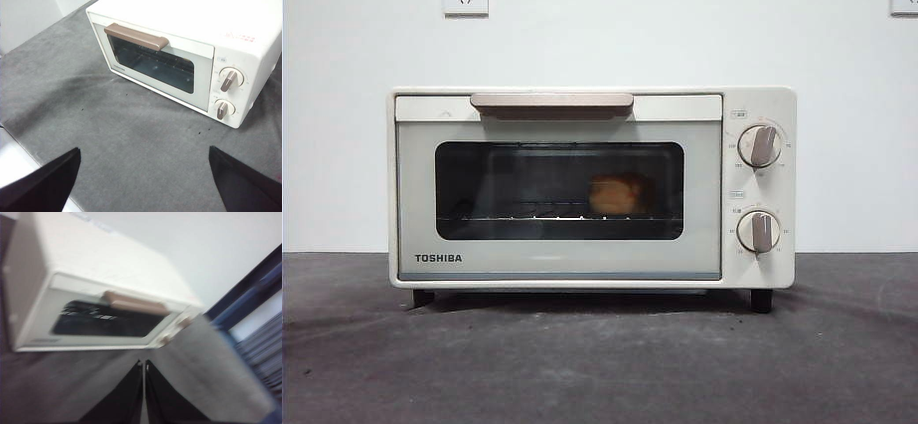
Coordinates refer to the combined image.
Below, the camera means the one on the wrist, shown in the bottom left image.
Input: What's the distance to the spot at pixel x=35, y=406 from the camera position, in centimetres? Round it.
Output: 31
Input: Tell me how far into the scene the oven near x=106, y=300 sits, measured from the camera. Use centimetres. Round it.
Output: 31
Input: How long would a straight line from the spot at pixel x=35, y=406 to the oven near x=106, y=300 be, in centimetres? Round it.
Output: 20
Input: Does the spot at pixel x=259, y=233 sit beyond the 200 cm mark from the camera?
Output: No.
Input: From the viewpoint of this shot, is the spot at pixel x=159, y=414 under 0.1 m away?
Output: Yes.
